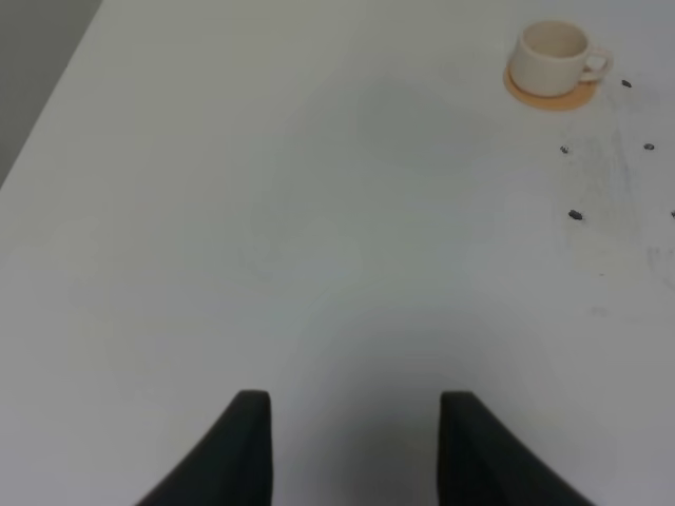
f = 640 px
Q1. How far does the point at (405, 112) lie from the point of view of this shot?
A) 1034 mm
B) 508 mm
A1. B

Q2. Which is the more faraway one, the point at (252, 250) or the point at (467, 135)?
A) the point at (467, 135)
B) the point at (252, 250)
A2. A

Q3. camera to the point at (464, 356) distance pls
A) 221 mm
B) 382 mm
A3. B

